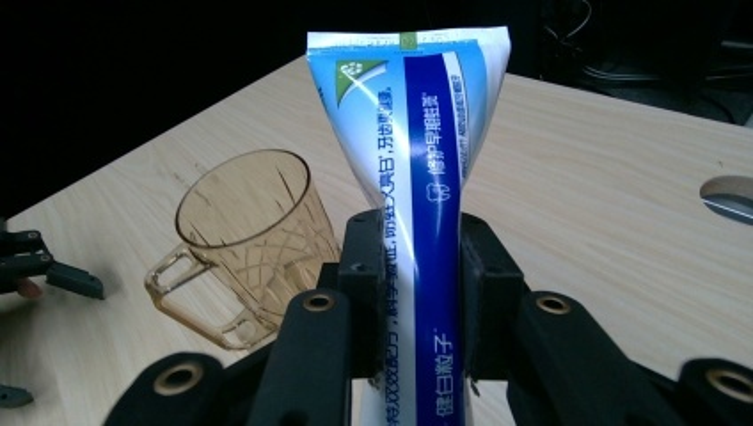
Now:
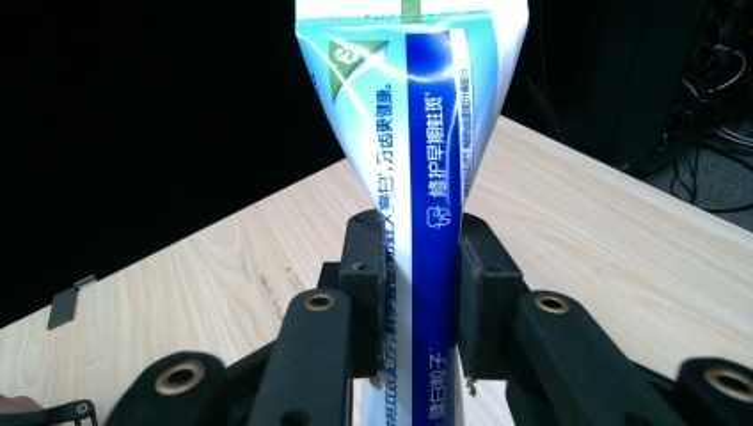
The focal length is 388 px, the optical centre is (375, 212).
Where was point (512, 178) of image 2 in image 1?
hidden
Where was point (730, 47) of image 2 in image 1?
out of view
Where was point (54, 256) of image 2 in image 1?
out of view
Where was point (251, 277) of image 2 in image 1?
[165, 177]
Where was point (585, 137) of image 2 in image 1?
hidden
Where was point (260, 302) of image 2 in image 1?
[174, 189]
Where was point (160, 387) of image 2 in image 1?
on the gripper
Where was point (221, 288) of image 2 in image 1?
[140, 189]
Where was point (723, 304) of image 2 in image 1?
[500, 116]
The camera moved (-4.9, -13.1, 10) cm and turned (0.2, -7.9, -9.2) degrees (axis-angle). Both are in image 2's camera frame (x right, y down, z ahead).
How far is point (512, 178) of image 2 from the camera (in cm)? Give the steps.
Same point in image 1: hidden, so can't triangulate
Depth ~ 39.3 cm
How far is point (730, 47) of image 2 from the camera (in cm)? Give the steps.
Same point in image 1: out of view, so can't triangulate
Depth ~ 115.3 cm
